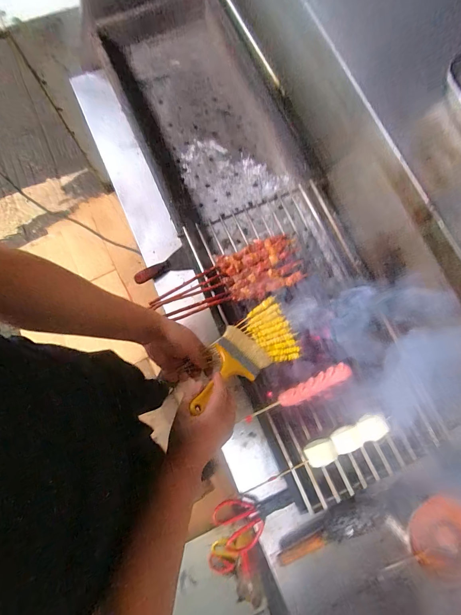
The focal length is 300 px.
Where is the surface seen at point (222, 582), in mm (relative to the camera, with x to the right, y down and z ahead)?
(-29, 980, 1080)

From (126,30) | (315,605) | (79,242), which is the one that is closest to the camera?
(315,605)

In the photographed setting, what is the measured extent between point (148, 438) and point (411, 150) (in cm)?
55.5

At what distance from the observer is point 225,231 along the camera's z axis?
0.696 m

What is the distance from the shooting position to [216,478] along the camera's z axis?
117.4 cm

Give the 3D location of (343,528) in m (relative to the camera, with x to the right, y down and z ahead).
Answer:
(0.230, 0.448, 0.616)

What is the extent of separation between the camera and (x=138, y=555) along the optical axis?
359 millimetres

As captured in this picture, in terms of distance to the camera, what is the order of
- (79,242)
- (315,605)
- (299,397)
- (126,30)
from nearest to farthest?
1. (299,397)
2. (315,605)
3. (126,30)
4. (79,242)

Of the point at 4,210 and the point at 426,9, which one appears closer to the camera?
the point at 426,9

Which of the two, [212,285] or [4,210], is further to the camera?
[4,210]

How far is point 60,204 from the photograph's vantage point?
152.0cm

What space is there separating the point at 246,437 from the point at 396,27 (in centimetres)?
146.6

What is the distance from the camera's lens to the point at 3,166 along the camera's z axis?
1587mm

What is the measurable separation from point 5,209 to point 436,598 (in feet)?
6.632

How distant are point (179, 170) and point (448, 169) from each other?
0.554 m

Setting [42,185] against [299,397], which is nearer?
[299,397]

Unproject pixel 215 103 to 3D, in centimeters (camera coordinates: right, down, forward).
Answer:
(-4.0, -53.6, 79.6)

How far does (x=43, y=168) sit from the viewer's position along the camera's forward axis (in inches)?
65.34

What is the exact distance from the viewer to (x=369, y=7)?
1.037 metres

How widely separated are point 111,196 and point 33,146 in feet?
1.593

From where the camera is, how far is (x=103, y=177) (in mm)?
1514

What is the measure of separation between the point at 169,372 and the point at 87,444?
17.0cm

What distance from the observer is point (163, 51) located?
82.9 cm
